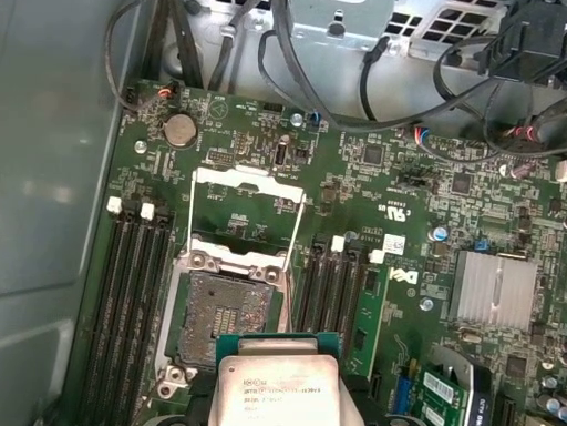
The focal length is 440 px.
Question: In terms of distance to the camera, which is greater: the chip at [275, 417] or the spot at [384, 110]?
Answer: The spot at [384, 110] is further away.

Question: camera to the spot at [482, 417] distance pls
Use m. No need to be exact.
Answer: Looks like 0.20 m.

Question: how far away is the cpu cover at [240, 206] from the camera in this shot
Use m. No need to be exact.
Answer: Close to 0.28 m.

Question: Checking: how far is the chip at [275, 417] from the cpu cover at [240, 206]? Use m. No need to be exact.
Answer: Looks like 0.15 m.

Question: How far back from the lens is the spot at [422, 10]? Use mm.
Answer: Depth: 268 mm.

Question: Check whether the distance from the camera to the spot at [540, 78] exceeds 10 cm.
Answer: Yes.

